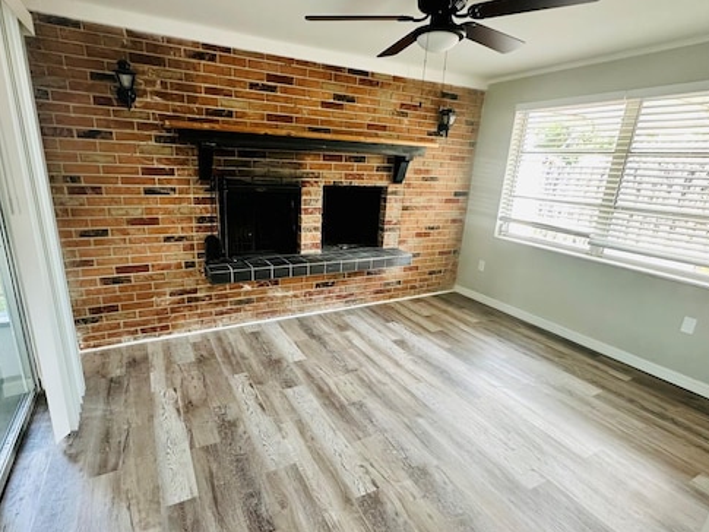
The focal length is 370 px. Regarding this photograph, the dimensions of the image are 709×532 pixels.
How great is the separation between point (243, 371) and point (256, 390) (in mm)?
255

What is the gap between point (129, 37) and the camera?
2347 mm

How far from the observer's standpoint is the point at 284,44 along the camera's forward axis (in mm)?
2833

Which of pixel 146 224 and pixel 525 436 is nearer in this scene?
pixel 525 436

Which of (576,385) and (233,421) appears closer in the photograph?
(233,421)

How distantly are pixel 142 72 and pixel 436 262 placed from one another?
3223mm

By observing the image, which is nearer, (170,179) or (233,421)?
(233,421)

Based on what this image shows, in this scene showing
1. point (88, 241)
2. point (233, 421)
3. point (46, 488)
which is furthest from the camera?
point (88, 241)

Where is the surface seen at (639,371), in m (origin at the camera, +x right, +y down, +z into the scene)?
(2.13, 0.81, 2.87)

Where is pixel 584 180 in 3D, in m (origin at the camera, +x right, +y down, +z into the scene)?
(1.92, -0.71, 3.26)

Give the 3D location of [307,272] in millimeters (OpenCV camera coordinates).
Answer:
(-408, 65, 3096)

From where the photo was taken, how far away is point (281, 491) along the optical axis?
1.56m

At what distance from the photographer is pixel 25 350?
79.3 inches

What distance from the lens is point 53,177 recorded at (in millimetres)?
2278

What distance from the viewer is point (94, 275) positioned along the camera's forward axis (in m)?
2.50

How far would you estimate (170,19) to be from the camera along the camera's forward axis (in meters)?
2.41

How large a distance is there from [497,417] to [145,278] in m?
2.60

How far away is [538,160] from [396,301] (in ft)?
6.28

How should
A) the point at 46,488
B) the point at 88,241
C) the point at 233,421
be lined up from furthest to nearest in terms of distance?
the point at 88,241
the point at 233,421
the point at 46,488

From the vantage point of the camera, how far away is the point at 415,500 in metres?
1.58

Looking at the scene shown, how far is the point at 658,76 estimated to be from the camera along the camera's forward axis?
2.75 m

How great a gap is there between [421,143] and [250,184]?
1551mm

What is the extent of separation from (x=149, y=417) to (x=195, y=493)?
639 mm
